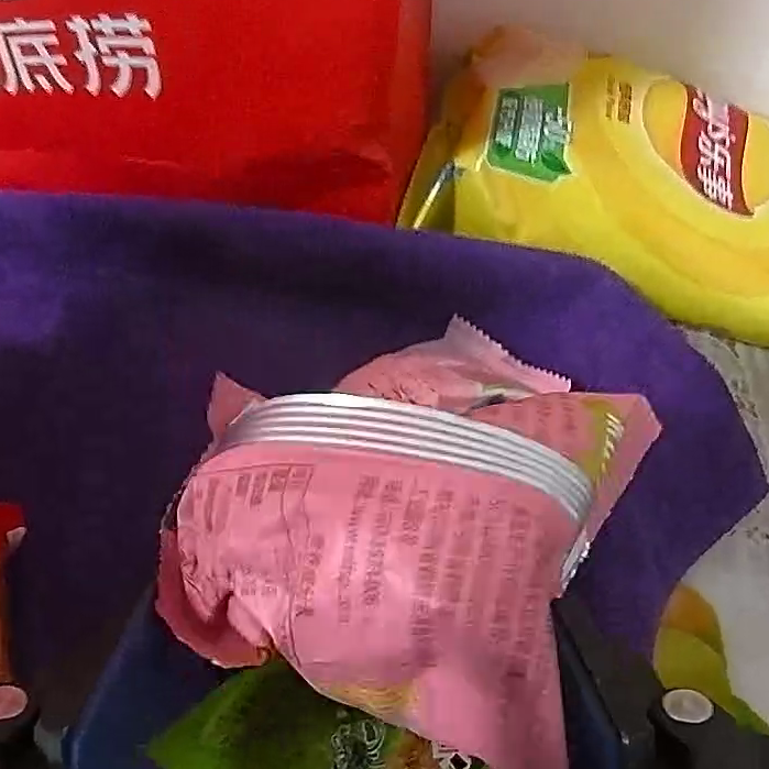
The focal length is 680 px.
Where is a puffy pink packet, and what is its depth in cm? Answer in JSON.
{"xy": [401, 555], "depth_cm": 8.4}
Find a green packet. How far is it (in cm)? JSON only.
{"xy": [266, 754], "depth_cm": 11.1}
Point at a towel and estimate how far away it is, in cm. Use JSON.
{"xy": [58, 337], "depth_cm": 22.0}
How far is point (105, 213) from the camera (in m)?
0.210
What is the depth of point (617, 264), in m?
0.201
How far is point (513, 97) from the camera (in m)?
0.211
